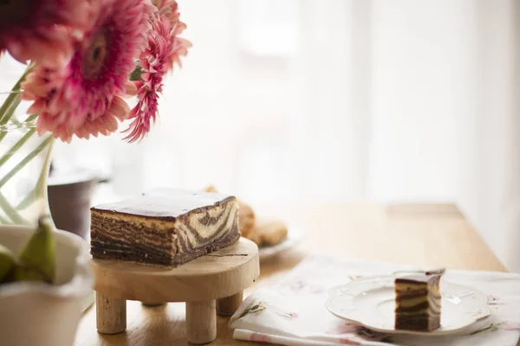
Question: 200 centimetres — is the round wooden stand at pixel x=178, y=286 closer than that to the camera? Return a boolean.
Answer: True

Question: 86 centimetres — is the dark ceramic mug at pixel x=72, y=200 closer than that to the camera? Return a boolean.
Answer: False

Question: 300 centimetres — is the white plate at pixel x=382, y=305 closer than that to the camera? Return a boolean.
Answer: True

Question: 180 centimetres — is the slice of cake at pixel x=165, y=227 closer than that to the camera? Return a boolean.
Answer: True

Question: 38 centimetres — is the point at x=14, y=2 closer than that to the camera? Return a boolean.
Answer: False

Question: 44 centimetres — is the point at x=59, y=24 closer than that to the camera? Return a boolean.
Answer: False

